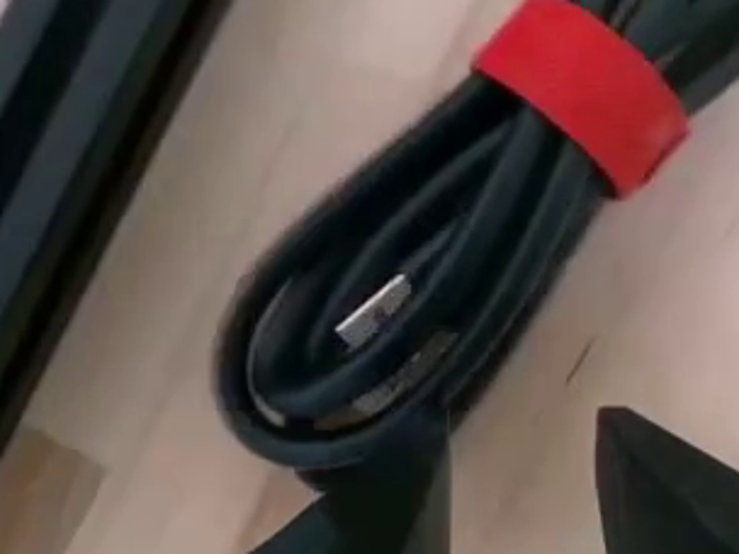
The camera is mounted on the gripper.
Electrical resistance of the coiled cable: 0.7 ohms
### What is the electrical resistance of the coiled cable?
The coiled cable's electrical resistance is 0.7 ohms.

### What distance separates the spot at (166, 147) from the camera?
12.1 centimeters

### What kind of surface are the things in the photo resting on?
A light wooden surface

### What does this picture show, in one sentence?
It shows a close view of a bundled black cable with a red strap around it, lying on pale wood.

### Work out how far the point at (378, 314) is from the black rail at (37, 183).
4.7 centimeters

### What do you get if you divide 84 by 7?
12

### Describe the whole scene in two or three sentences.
A coiled black cable, held together by a red strap, lies on a light wooden surface. A long dark bar-like object runs along the upper left, and dark shapes that are probably the gripper's fingers reach in from the bottom edge.

